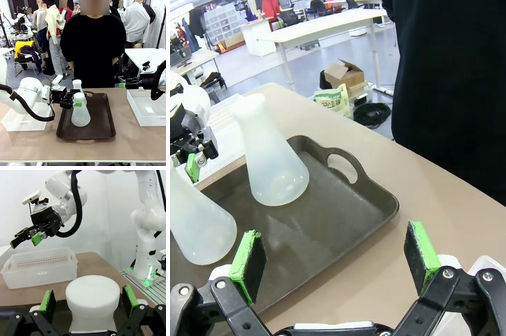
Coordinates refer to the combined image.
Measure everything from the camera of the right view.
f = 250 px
Input: Relative to the point at (175, 322), how far back does the tray at (336, 217) sit? I need it in centimetres. No need to be exact. Number only.
Output: 31
Input: Relative to the point at (478, 101), how far back does the point at (237, 83) sit? I need it in centimetres. No need to be exact. Number only.
Output: 343
Input: Relative to the point at (207, 164), how far back does the point at (246, 20) sit? I need it in centimetres. No need to be exact. Number only.
Output: 516
Input: I'd like the distance from the camera to the point at (486, 109). I need it in centimetres. No need to be exact. Number only.
Output: 35
